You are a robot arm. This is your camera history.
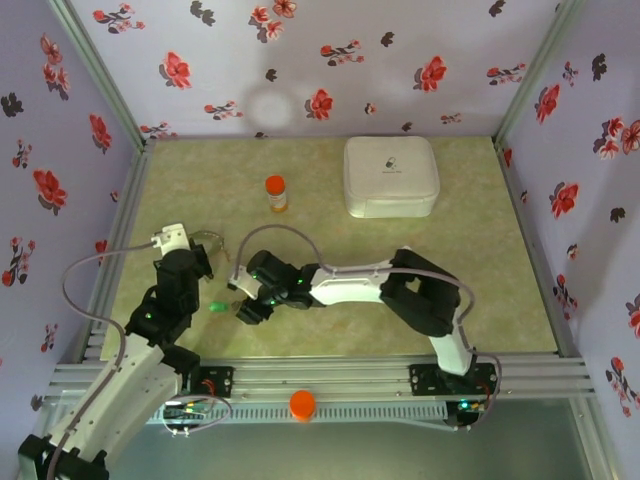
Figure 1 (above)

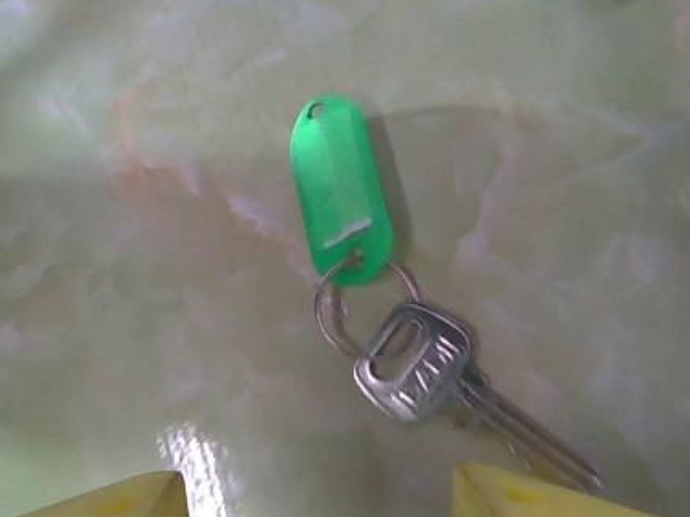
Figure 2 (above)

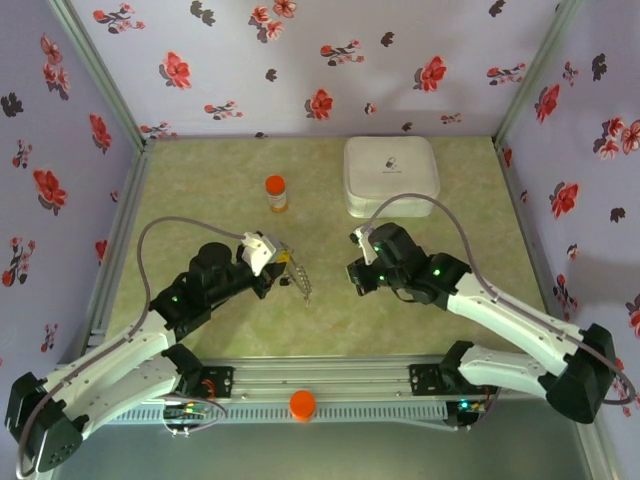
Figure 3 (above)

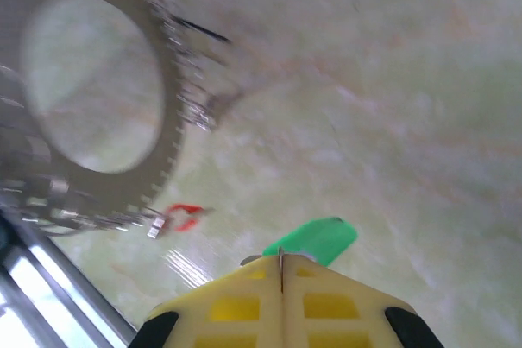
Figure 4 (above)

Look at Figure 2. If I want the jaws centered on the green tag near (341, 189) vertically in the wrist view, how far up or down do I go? Up 2.5 cm
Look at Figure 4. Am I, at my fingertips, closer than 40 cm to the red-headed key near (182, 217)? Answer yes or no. Yes
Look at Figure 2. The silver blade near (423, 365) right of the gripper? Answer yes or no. Yes
